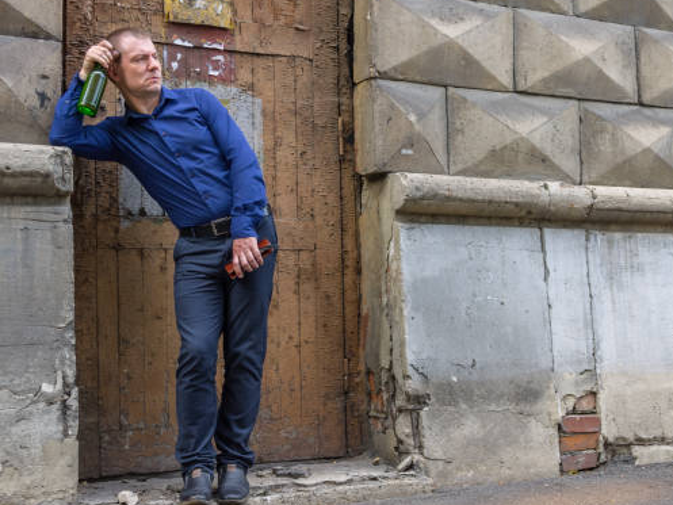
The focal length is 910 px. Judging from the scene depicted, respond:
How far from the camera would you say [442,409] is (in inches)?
161

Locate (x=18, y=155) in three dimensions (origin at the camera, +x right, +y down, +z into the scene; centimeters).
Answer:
(-118, -36, 338)

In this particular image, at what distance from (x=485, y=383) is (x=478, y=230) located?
72cm

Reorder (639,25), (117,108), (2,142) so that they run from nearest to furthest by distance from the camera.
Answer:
(2,142) < (117,108) < (639,25)

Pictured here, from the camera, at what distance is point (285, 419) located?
426 cm

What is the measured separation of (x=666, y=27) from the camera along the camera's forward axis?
16.2 ft

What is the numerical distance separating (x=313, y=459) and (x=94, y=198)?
1.58 metres

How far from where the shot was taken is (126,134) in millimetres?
3617

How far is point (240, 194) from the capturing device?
11.5ft

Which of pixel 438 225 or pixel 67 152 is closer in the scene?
pixel 67 152

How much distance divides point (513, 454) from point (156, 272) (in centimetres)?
184

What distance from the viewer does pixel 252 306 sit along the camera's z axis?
359 centimetres

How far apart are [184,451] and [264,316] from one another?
1.98 ft

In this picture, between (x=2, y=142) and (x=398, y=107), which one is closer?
(x=2, y=142)

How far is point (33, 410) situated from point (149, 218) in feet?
3.47

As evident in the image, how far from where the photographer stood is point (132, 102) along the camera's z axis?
143 inches

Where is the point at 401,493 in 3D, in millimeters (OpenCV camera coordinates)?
(278, 1030, 3895)

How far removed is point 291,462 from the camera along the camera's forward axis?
4.26m

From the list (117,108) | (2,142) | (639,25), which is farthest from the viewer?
(639,25)

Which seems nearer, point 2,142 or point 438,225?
point 2,142

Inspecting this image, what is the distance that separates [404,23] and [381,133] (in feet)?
1.81

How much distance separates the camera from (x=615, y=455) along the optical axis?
4.49 metres

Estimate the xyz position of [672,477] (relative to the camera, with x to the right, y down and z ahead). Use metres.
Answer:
(1.57, 1.05, 4.26)
